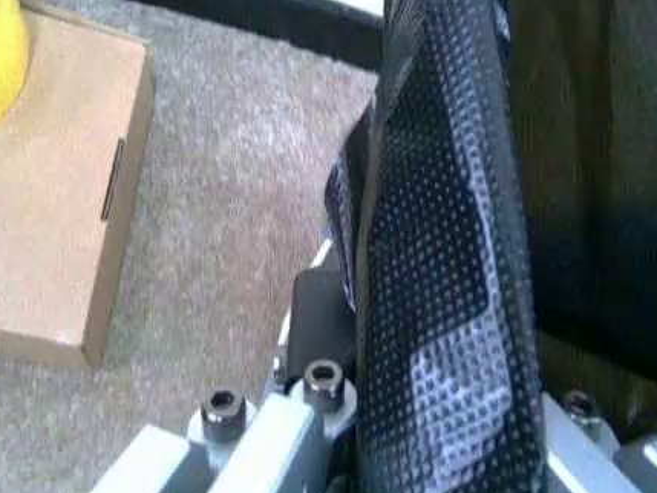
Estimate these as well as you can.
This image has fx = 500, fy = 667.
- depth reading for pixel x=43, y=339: 30.1 cm
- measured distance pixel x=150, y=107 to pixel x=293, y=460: 38.5 cm
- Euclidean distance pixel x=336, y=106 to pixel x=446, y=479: 42.5 cm
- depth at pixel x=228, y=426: 9.3 cm
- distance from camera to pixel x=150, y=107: 41.8 cm
